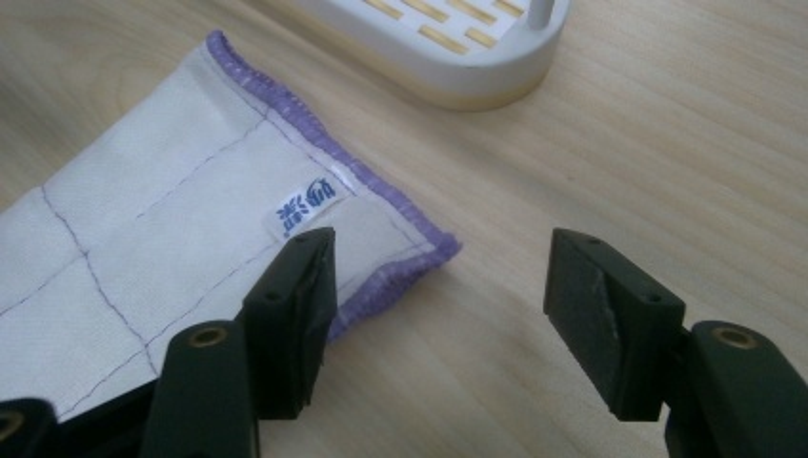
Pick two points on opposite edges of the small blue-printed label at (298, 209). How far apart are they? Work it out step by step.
Real size: about 2.4 cm
Edge pixels: (273, 230), (330, 185)
Apparent size = sqrt((330 - 273)^2 + (230 - 185)^2) = 73 px
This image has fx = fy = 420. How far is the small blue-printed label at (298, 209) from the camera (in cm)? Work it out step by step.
Distance = focal length * real size / apparent size = 420 * 2.4 / 73 = 13.8 cm
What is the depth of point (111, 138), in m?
0.17
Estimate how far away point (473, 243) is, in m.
0.14
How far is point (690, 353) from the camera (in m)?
0.06
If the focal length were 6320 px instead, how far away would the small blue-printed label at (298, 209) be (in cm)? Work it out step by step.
Distance = focal length * real size / apparent size = 6320 * 2.4 / 73 = 207.8 cm
